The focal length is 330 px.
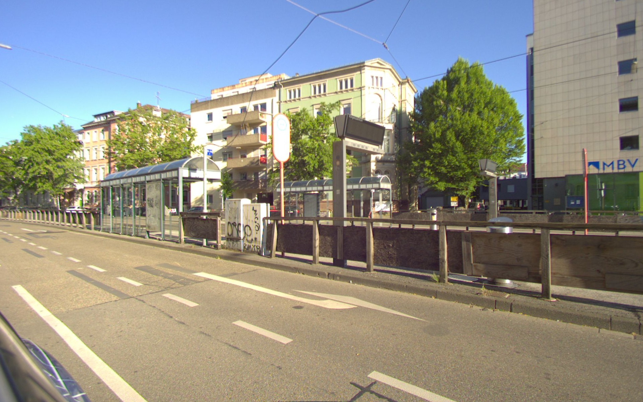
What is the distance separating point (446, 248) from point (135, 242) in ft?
38.1

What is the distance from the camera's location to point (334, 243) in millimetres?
7088

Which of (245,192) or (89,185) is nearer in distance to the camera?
(245,192)

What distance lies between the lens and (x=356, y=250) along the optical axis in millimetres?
6692

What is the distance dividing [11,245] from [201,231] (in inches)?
342

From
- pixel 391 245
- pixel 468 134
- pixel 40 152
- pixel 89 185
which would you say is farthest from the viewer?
pixel 89 185

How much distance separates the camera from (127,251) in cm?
1074

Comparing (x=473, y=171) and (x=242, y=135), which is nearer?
(x=473, y=171)

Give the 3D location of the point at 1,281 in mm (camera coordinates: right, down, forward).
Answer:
(-6239, 1575, 6616)

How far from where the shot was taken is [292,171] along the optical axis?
111ft

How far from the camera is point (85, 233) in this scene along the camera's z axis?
1701 cm

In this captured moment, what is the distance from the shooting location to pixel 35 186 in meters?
64.6

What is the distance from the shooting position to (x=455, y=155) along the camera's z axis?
28445 mm

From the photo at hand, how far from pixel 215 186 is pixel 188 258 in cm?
3770

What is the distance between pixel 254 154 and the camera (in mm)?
42522

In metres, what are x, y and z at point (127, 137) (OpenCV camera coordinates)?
(-25.06, -8.06, 44.17)

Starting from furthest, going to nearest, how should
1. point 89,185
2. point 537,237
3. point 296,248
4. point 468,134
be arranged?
1. point 89,185
2. point 468,134
3. point 296,248
4. point 537,237

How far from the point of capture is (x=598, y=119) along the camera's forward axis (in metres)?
30.6

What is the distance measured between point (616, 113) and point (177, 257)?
37.9 meters

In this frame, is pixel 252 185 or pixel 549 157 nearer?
pixel 549 157

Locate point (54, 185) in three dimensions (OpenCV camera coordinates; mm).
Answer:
(-43534, -2344, 55478)

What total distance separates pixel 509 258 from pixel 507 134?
100ft

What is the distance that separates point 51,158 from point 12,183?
45.1ft
